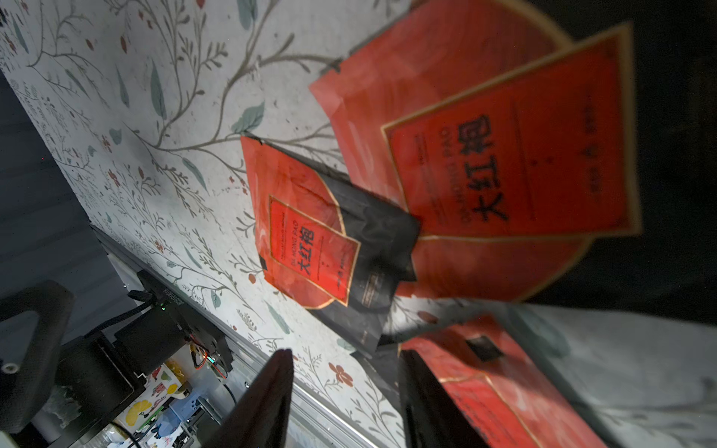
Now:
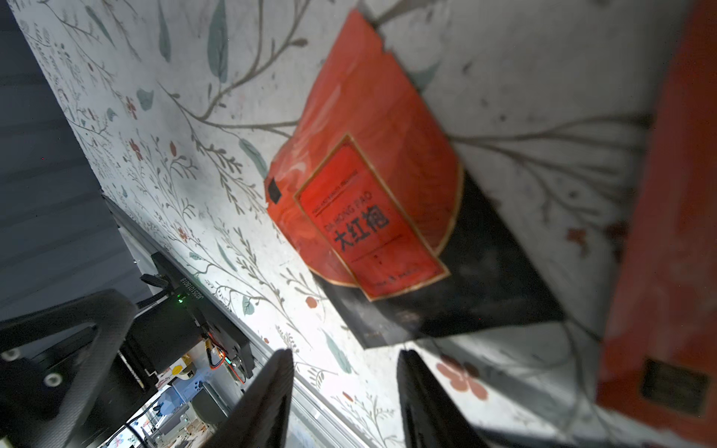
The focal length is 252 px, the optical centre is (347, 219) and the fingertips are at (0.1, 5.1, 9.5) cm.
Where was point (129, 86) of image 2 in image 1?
[103, 127]
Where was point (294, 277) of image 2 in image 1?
[237, 260]
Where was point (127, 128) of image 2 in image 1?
[105, 161]
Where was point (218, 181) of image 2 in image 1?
[175, 193]
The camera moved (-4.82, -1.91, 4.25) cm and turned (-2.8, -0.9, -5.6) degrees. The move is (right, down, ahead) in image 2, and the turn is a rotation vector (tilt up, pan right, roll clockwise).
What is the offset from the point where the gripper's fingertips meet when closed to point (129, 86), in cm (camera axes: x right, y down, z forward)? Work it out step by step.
In image 1: (103, 127)
Lens distortion: small
Without the rotation = (103, 127) rotated by (2.8, 0.9, 5.6) degrees = (116, 91)
Shift in x = 116 - 129 = -13 px
Pixels from centre = 116 - 347 = -231 px
Depth = (focal length * move right - pixels from centre * move ahead) / shift = (252 * (-4.82) - (-231) * 4.25) / (-13) = (-1214.64 - (-981.75)) / (-13) = -232.89 / (-13) = 17.9 cm
Right of the camera ~ -15.5 cm
Down from the camera ~ -8.8 cm
From the fingertips = (right, down, depth) - fingertips = (-15.5, -8.8, 17.9) - (0.1, 5.1, 9.5) = (-15.6, -13.9, 8.4) cm
Would the fingertips close on that exact spot? no
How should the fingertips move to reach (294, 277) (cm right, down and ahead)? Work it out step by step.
In image 1: (237, 260)
Lens distortion: small
Without the rotation = (237, 260) rotated by (2.8, 0.9, 5.6) degrees = (239, 237)
Shift in x = 239 - 294 = -55 px
Pixels from centre = 239 - 347 = -108 px
Depth = (focal length * move right - pixels from centre * move ahead) / shift = (252 * (-4.82) - (-108) * 4.25) / (-55) = (-1214.64 - (-459)) / (-55) = -755.64 / (-55) = 13.7 cm
Right of the camera ~ -2.9 cm
Down from the camera ~ 3.0 cm
From the fingertips = (right, down, depth) - fingertips = (-2.9, 3.0, 13.7) - (0.1, 5.1, 9.5) = (-3.0, -2.1, 4.2) cm
Would the fingertips close on that exact spot? no
